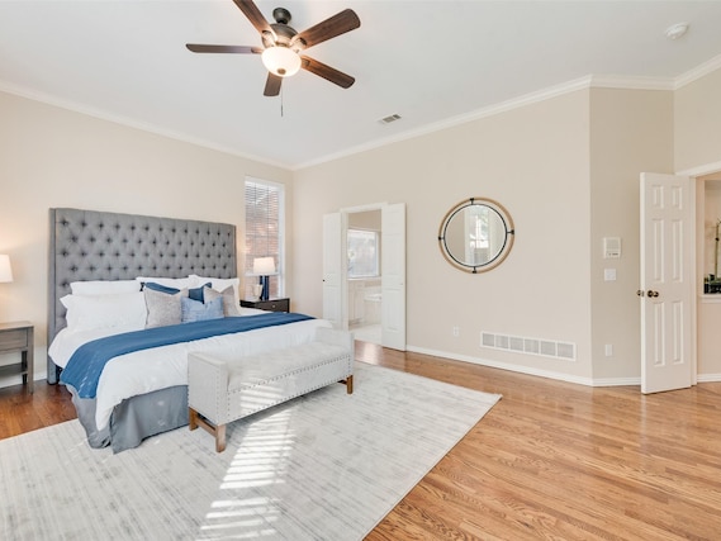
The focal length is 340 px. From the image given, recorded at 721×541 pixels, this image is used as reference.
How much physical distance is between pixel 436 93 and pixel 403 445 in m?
3.36

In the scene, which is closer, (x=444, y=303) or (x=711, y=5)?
(x=711, y=5)

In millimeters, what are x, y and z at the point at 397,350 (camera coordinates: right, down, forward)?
(521, 1122, 4715)

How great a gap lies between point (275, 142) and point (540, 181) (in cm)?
354

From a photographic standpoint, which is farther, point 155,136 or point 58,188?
point 155,136

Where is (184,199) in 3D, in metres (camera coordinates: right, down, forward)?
(-2.40, -0.97, 4.61)

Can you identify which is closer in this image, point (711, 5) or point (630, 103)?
point (711, 5)

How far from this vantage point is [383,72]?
3151 millimetres

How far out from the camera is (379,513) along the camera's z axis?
5.51 feet

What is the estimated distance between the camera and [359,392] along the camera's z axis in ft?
10.5

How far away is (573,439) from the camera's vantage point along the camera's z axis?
7.75 ft

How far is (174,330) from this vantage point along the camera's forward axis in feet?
9.56

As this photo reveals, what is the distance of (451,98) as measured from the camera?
3.66 metres

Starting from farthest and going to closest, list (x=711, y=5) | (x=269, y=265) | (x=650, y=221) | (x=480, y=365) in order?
(x=269, y=265)
(x=480, y=365)
(x=650, y=221)
(x=711, y=5)

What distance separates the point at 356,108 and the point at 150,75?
2.06 meters

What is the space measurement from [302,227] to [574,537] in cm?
531

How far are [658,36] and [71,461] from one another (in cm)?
521

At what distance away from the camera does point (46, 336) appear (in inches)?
139

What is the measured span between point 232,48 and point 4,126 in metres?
2.84

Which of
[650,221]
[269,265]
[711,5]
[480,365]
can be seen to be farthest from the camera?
[269,265]

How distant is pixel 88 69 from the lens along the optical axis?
3046 millimetres

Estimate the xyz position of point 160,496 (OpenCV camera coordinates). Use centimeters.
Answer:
(-106, 120, 180)

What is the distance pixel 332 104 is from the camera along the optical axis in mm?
3764
